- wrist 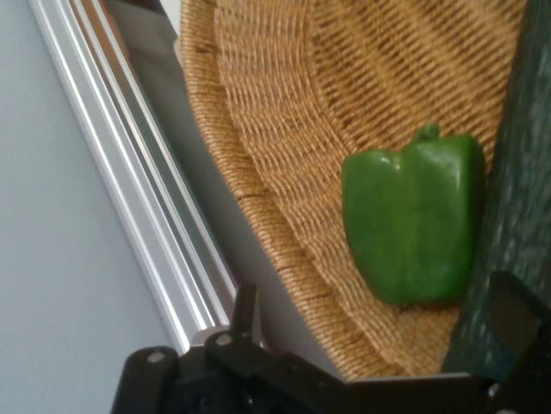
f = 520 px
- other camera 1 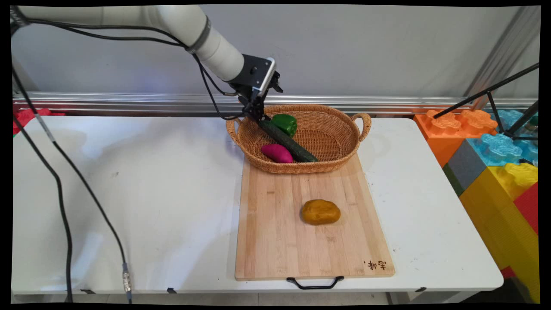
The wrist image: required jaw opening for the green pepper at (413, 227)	5.9cm
